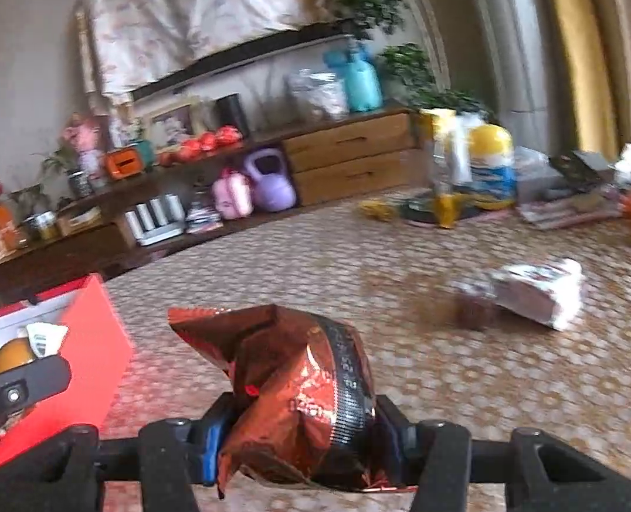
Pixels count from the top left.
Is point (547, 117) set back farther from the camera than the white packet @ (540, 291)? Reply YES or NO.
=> YES.
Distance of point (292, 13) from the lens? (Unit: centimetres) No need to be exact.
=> 161 centimetres.
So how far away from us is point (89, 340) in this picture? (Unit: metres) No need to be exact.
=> 0.38 metres.
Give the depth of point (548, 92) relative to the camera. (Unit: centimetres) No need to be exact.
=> 139 centimetres.
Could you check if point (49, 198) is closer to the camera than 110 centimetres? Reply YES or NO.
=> NO.
